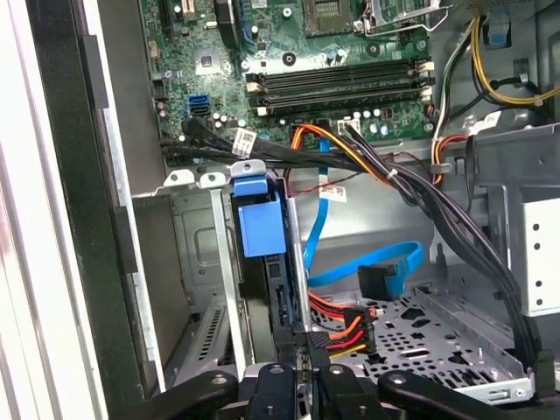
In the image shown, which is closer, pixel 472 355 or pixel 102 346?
pixel 102 346

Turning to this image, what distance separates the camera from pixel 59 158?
0.494ft

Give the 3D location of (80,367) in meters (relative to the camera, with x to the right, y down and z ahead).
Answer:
(-0.196, 0.153, 0.341)

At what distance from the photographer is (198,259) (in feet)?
1.080

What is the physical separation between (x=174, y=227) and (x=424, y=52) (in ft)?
0.909

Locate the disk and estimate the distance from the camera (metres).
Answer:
[278, 302], 0.184 metres

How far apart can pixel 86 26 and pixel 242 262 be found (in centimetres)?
13.0

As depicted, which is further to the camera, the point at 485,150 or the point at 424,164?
the point at 424,164

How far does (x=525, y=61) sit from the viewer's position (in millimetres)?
321

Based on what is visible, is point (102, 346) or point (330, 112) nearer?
point (102, 346)

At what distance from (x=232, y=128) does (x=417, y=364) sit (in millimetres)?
232

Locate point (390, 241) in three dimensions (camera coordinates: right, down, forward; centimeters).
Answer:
(11.1, 2.7, 34.1)

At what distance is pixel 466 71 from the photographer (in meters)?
0.317

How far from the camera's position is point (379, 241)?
0.341 m

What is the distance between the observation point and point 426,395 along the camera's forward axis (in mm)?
99

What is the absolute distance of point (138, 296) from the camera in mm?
165

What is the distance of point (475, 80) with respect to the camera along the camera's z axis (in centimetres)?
29.1

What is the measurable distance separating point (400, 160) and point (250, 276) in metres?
0.207
